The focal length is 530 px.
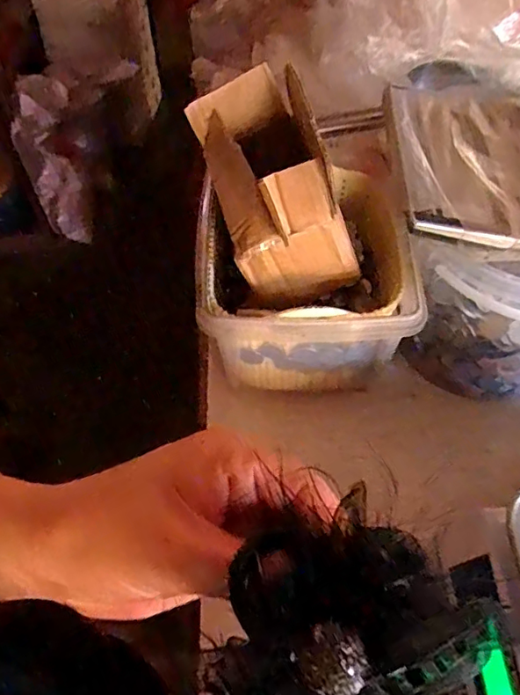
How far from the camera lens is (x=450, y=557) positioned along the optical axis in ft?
1.070

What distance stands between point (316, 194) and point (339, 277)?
79 millimetres

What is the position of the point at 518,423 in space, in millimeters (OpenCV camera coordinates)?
(218, 64, 443)

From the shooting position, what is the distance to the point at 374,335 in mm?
363

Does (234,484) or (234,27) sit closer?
(234,484)

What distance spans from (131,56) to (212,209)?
1.987 metres

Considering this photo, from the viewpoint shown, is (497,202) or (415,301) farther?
(415,301)

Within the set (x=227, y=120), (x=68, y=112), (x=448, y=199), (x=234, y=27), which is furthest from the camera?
(x=68, y=112)

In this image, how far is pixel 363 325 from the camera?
0.360 meters

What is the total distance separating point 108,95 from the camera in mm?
2027

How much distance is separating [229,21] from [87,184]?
1443 millimetres

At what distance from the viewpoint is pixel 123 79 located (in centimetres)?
205.5

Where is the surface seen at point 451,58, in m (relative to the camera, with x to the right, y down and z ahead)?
(0.170, -0.257, 0.468)

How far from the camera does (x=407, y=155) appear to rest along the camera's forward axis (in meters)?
0.334

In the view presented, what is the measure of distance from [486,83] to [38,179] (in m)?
1.839

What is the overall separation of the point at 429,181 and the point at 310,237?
83 mm

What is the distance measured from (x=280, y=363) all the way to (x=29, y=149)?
6.073ft

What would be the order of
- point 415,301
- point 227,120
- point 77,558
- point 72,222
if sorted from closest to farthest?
point 77,558
point 415,301
point 227,120
point 72,222

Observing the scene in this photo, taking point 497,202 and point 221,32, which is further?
point 221,32

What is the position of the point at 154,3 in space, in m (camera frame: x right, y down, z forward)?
(-0.430, -1.396, 2.132)

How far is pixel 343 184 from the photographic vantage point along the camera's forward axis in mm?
484

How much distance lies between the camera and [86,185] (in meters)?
2.107

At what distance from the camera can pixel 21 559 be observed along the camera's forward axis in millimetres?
190
